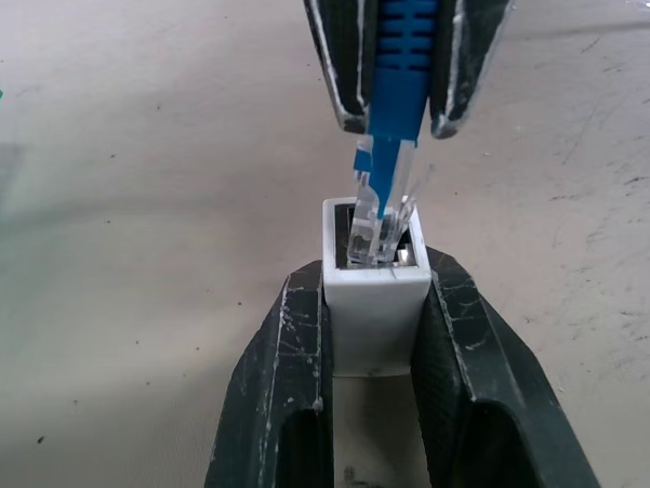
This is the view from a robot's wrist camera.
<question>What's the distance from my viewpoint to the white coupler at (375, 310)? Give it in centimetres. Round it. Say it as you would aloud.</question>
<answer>Eight centimetres</answer>
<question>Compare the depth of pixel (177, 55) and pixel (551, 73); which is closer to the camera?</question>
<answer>Pixel (551, 73)</answer>
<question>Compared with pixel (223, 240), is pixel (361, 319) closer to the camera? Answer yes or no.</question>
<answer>Yes</answer>
